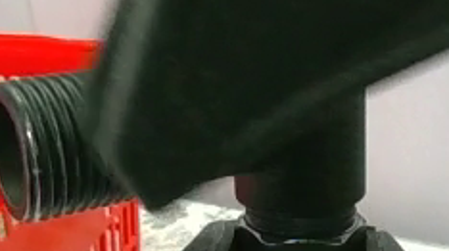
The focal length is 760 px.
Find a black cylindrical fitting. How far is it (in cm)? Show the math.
Pixel: (50, 175)
Opposite edges: (30, 78), (69, 212)
Span in pixels = √((69 - 30)² + (212 - 78)²) = 140 px
True span ≈ 2.3 cm
Depth = focal length · true span / span in pixels = 760 · 2.3 / 140 = 12.5 cm
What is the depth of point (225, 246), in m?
0.129
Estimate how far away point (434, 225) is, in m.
0.826
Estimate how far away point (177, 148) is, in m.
0.095
